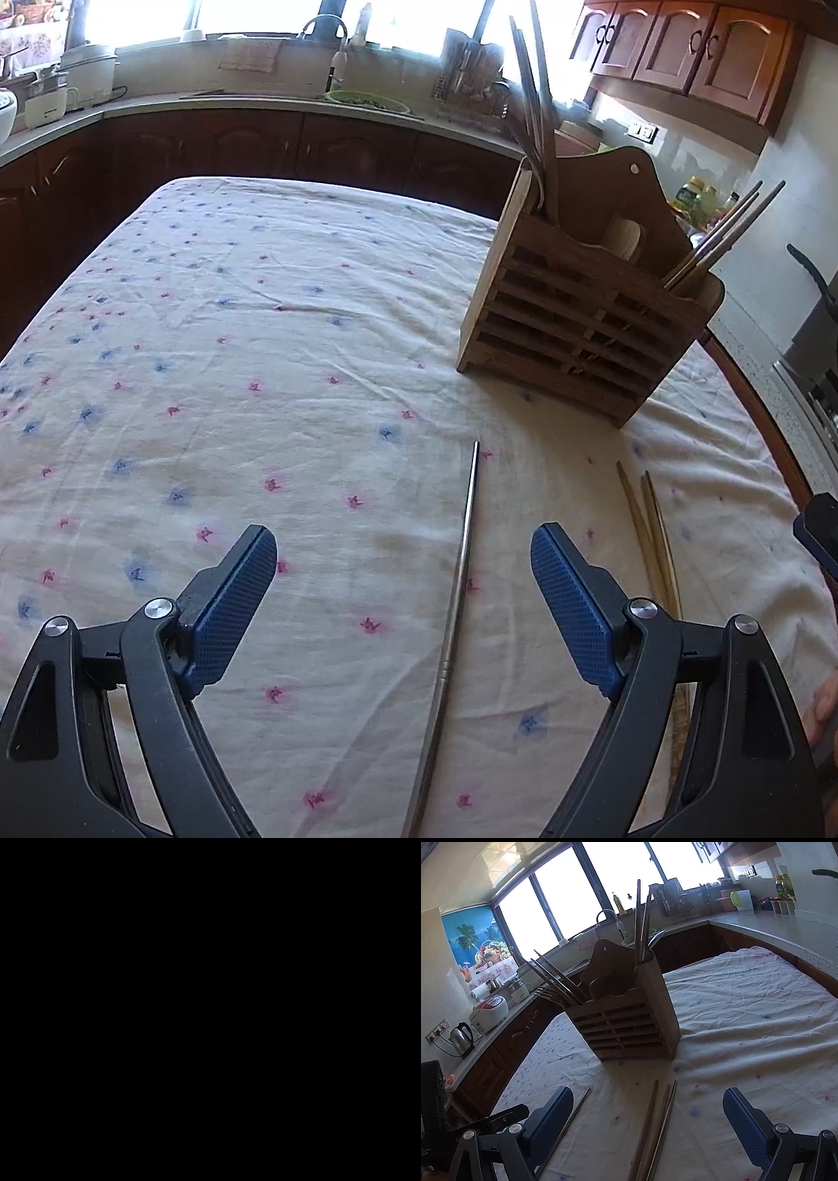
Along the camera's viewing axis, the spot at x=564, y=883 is 172.4cm out.
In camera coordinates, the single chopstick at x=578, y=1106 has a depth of 25.4cm.
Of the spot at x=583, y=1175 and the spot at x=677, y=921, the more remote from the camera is the spot at x=677, y=921.
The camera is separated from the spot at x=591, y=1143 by 18.8cm.
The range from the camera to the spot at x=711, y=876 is 143.1cm.
